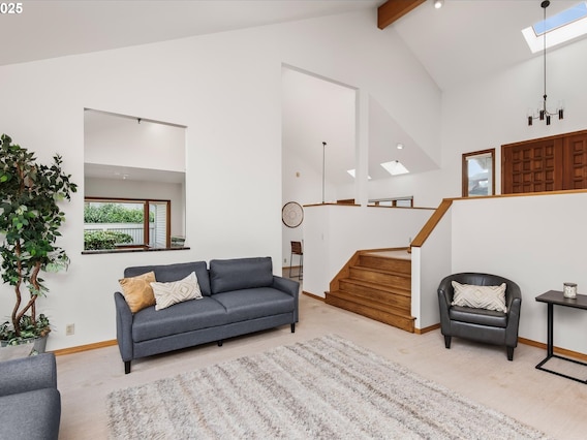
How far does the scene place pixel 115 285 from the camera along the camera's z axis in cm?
358

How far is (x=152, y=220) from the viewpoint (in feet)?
12.8

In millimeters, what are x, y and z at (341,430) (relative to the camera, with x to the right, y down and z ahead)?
(314, 1364, 2050)

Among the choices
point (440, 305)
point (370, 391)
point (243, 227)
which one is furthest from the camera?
point (243, 227)

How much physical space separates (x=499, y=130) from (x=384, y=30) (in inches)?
117

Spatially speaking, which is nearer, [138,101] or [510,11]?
[138,101]

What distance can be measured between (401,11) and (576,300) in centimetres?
508

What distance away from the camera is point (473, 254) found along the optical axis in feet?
13.0

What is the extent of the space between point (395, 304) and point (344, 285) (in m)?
1.14

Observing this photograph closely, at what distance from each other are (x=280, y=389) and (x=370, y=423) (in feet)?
2.48

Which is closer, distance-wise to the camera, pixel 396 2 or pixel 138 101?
pixel 138 101

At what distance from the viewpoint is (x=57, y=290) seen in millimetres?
3298

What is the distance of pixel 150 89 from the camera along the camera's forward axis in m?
3.74

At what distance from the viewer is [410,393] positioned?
8.07 feet

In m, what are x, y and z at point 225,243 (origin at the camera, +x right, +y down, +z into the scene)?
(-0.89, 0.31, 4.25)

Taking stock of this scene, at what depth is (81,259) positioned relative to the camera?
3.40 metres

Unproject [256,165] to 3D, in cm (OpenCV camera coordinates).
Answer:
(-51, -76, 449)

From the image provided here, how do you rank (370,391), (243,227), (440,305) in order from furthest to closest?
(243,227), (440,305), (370,391)

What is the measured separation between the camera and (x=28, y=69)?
3148 mm

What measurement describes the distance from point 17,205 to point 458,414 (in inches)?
151

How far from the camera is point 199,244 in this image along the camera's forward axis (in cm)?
407

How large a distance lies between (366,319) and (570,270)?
93.7 inches

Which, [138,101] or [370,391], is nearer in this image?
[370,391]
